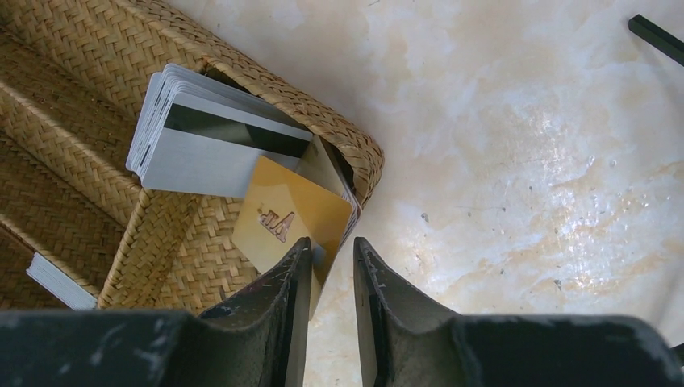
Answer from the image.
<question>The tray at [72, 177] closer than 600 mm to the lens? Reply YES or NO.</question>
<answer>YES</answer>
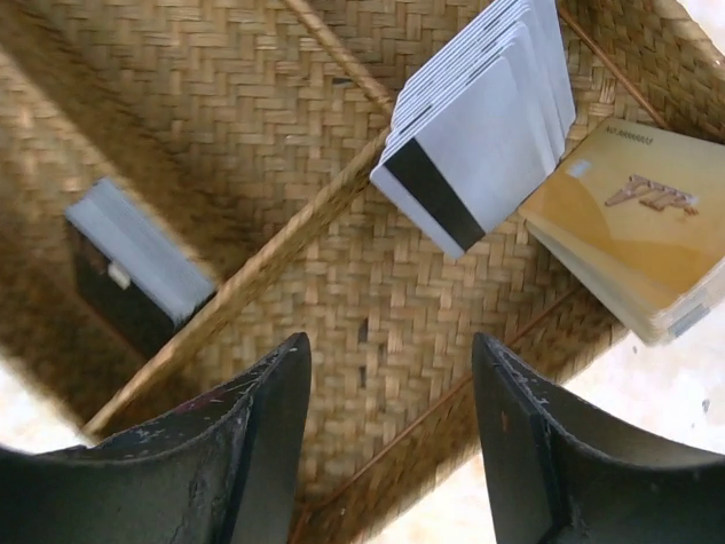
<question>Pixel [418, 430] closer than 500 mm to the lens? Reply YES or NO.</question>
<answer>YES</answer>
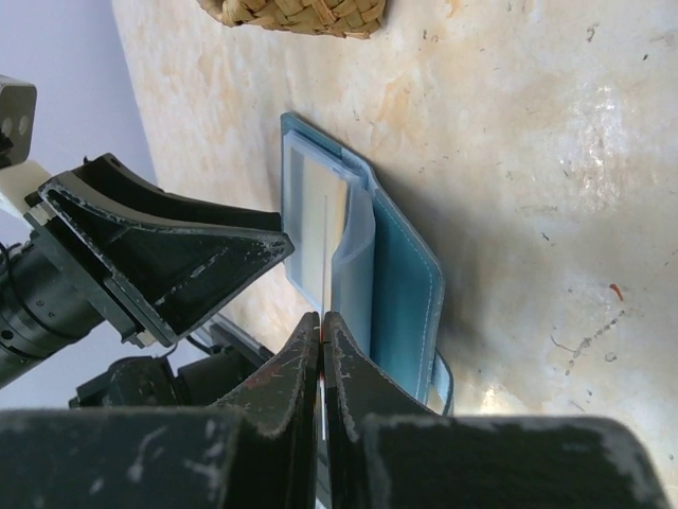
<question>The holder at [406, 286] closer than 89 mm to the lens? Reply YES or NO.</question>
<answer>NO</answer>
